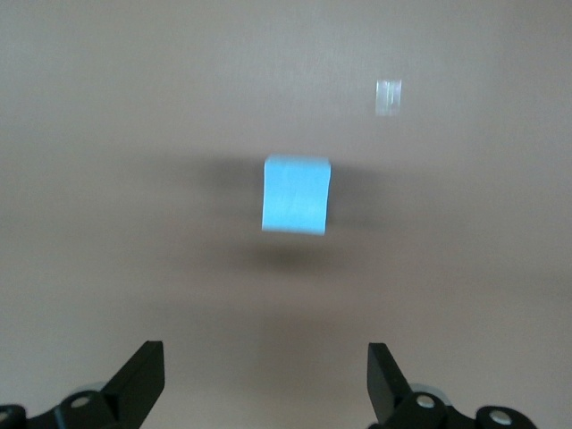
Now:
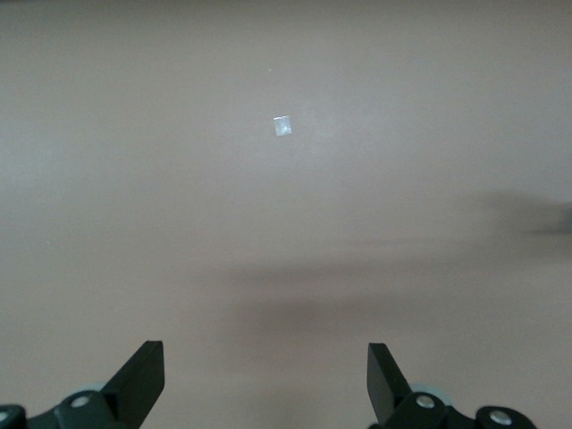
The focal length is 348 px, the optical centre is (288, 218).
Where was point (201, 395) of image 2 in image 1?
out of view
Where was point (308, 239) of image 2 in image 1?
[385, 276]
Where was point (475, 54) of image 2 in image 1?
out of view
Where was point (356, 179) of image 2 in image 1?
[480, 203]
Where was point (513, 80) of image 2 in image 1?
out of view
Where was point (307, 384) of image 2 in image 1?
out of view
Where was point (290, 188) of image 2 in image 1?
[375, 199]
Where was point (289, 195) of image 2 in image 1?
[371, 210]
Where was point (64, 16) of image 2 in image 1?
out of view
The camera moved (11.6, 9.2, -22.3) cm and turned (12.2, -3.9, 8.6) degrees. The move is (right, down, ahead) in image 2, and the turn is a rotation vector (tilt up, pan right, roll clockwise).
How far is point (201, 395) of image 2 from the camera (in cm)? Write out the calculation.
In image 1: out of view, so can't triangulate
Depth by eye: about 64.0 cm
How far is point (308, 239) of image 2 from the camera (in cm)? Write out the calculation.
In image 1: (385, 276)
Lens distortion: small
Corrected for the turn = (385, 276) rotated by (-12.2, 3.9, -8.6) degrees = (432, 340)
Parallax in x = 432 - 308 = 124 px
Pixels from centre = 432 - 288 = 144 px
Depth = (focal length * move right - pixels from centre * move ahead) / parallax = (348 * 11.6 - 144 * (-22.3)) / 124 = (4036.8 - (-3211.2)) / 124 = 7248 / 124 = 58.5 cm
